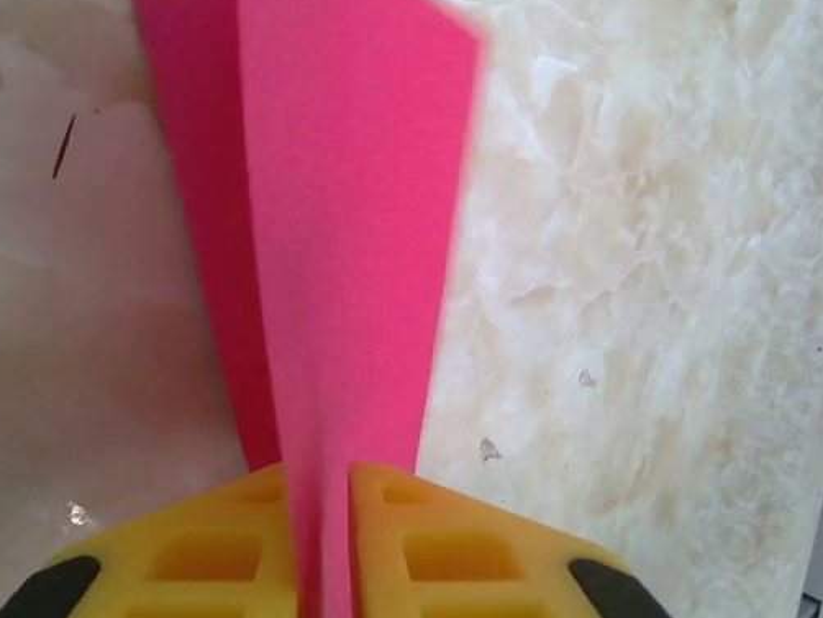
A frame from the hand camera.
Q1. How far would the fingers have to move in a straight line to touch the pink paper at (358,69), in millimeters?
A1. 81 millimetres

